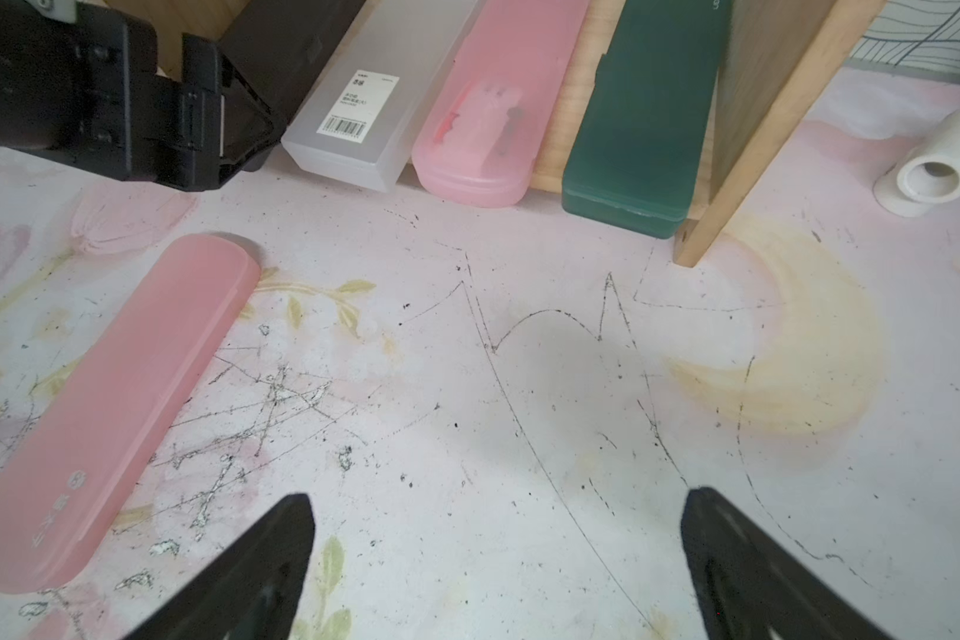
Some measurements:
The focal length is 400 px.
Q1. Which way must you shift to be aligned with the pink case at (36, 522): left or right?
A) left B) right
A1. A) left

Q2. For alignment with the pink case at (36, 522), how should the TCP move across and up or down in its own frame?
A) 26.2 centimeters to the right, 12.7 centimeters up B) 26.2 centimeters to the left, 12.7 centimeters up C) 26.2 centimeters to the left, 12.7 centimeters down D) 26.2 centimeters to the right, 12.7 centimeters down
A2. C) 26.2 centimeters to the left, 12.7 centimeters down

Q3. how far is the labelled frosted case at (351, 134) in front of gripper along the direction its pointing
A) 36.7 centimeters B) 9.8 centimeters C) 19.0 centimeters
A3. C) 19.0 centimeters

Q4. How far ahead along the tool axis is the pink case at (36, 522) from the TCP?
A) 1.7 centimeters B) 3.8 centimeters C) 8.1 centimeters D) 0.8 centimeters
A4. C) 8.1 centimeters

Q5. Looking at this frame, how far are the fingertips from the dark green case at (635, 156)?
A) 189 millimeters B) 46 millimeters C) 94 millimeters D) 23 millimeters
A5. A) 189 millimeters

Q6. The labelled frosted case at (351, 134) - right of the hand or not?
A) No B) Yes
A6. A) No

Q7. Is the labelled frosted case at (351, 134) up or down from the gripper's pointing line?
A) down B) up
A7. B) up

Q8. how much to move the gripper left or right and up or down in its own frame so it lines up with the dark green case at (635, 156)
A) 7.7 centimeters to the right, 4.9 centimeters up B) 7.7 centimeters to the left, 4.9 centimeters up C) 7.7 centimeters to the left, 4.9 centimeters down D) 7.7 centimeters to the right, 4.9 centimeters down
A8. A) 7.7 centimeters to the right, 4.9 centimeters up

